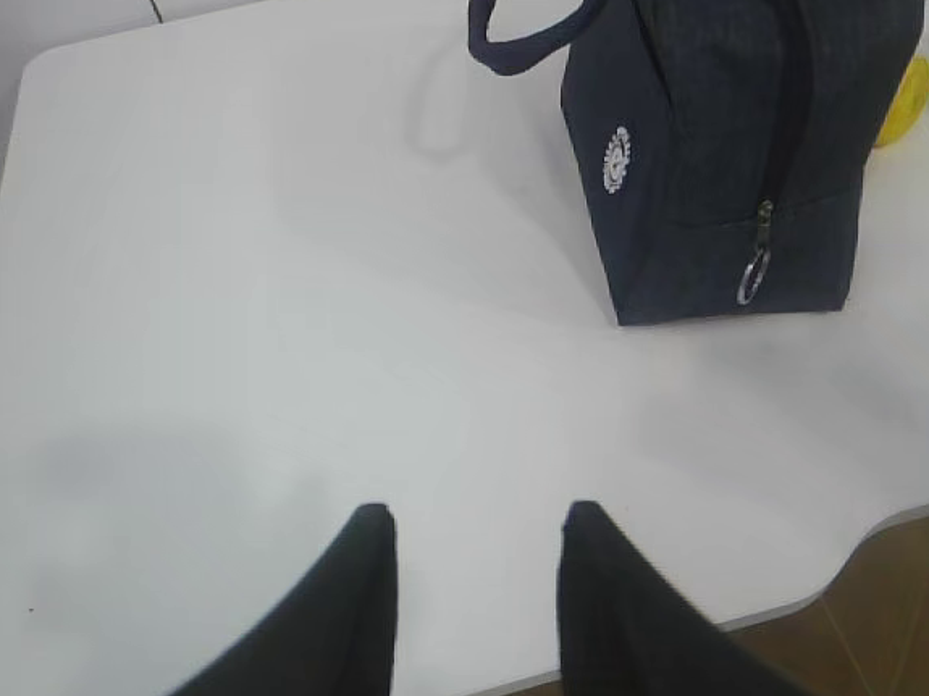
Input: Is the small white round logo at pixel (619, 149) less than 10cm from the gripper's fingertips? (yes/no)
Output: no
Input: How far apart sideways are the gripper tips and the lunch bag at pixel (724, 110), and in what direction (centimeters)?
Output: 11cm to the right
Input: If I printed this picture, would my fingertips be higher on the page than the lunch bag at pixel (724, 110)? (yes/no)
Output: no
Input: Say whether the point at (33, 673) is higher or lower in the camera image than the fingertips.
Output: lower
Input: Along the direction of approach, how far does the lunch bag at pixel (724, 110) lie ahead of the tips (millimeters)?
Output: approx. 264mm
